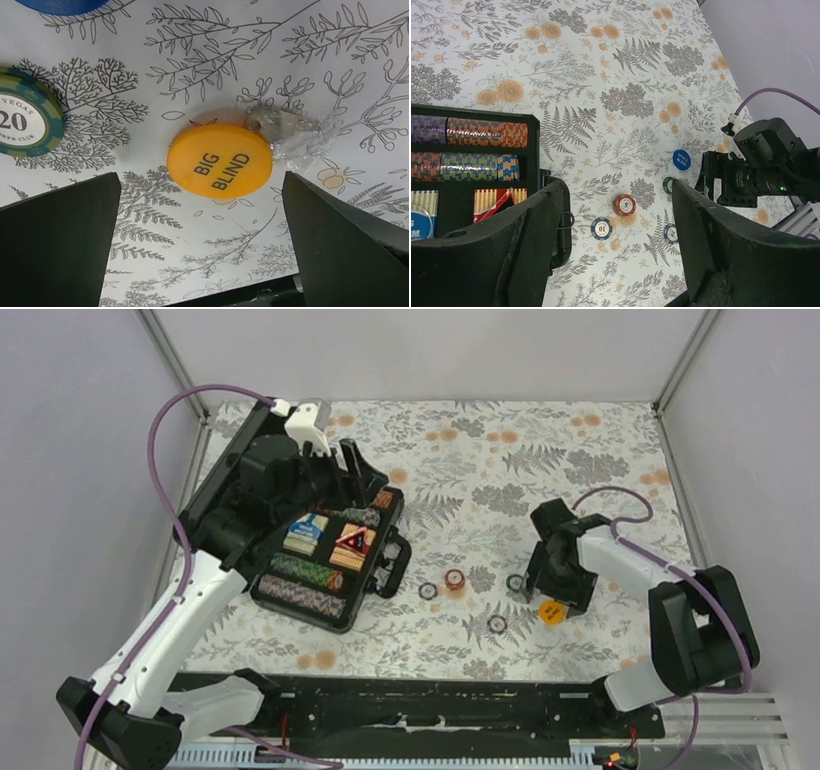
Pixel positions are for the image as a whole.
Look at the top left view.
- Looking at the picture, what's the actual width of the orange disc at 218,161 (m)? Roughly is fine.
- 0.05m
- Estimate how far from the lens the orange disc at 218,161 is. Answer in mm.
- 153mm
